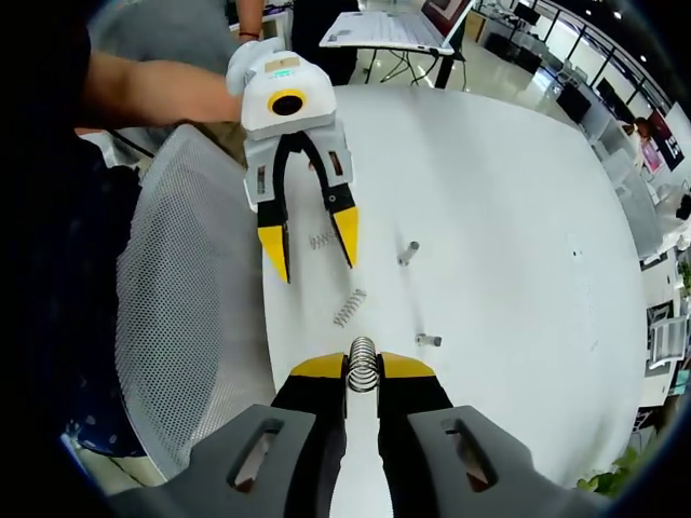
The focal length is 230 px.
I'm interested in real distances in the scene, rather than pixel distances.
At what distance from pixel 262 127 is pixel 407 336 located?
27.3cm

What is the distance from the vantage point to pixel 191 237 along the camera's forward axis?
0.225 metres

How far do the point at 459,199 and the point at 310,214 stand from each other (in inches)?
9.42

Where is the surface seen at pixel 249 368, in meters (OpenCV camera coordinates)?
(-0.140, 0.153, 0.256)

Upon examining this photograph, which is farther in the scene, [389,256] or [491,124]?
[491,124]

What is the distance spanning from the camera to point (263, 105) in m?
0.123

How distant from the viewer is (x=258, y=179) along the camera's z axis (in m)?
0.171

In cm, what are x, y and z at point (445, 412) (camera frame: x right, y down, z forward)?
(2.9, 5.0, 5.6)

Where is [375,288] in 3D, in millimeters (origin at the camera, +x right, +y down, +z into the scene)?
(27, 43, 290)

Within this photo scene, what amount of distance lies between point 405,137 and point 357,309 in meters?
0.321

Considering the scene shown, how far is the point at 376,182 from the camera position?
0.344 meters

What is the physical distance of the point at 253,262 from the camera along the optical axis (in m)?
0.317

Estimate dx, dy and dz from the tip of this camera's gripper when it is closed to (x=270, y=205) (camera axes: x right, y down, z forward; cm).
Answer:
(-7.2, -10.2, 4.9)

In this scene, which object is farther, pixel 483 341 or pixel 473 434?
pixel 483 341

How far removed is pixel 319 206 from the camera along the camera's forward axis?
32.8 cm

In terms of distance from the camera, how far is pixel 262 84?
11.0cm

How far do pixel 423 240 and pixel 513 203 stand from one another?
21.5 cm

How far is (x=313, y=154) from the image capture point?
0.602ft

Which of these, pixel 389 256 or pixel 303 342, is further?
pixel 389 256

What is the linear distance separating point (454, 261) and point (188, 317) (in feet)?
1.159

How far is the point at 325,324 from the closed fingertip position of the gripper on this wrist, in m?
0.155

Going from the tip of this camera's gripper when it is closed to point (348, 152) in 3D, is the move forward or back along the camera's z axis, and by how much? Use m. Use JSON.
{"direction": "forward", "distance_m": 0.054}

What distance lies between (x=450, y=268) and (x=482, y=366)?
0.150 m

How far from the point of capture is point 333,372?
90 mm

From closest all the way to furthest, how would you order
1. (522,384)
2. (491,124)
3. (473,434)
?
(473,434) < (522,384) < (491,124)

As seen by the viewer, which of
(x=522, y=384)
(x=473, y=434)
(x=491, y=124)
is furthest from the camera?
(x=491, y=124)

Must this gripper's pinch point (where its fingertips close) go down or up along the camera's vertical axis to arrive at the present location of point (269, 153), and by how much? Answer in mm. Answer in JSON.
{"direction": "up", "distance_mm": 147}
